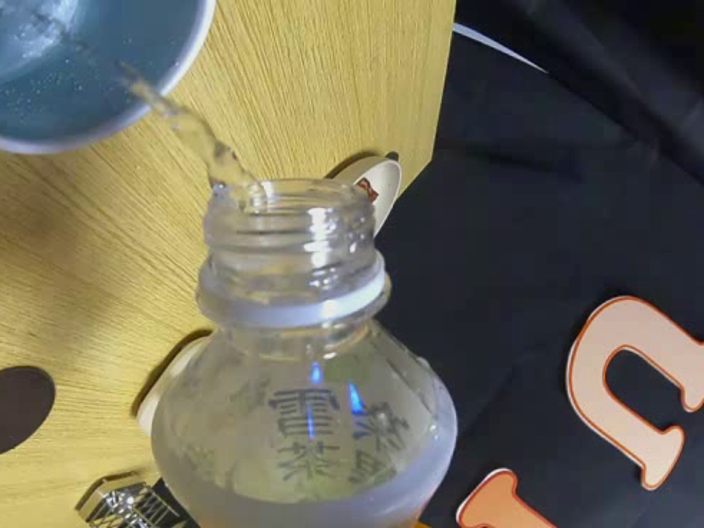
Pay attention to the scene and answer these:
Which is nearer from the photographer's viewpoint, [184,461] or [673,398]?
[184,461]

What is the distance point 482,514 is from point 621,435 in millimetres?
264

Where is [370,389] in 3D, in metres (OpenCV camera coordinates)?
(0.003, 0.025, 0.078)

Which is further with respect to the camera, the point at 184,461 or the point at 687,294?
the point at 687,294

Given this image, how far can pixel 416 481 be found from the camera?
0.242 ft

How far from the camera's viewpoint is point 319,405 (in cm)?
7.5

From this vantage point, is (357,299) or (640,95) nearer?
(357,299)

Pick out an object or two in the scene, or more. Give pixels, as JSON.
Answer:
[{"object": "clear plastic bottle", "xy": [306, 425]}]

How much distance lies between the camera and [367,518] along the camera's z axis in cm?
6.9

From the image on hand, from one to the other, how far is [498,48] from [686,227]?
559mm

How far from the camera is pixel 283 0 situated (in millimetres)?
268

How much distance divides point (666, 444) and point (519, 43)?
34.08 inches

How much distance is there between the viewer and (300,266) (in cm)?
7.2

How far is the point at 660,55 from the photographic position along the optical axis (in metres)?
0.614

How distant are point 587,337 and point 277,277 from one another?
72.2 cm

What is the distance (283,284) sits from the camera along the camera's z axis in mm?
72

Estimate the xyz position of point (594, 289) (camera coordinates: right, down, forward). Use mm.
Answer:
(401, 34, 706)

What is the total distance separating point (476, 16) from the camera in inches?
30.97
